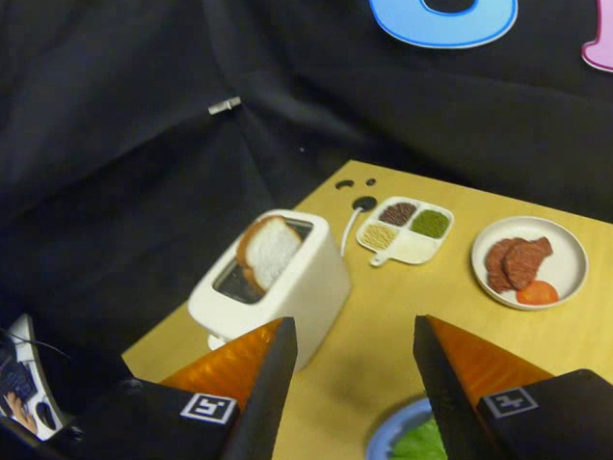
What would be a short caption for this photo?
Gripper over a breakfast-themed tabletop
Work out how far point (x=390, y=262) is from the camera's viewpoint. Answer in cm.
53.4
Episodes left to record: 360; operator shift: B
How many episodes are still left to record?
There are 360 episodes left to record.
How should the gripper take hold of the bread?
Gently, by its exposed top edge
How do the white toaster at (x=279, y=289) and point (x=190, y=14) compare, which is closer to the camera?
white toaster at (x=279, y=289)
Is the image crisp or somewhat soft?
Somewhat soft and grainy
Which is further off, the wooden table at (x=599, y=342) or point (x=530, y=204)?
point (x=530, y=204)
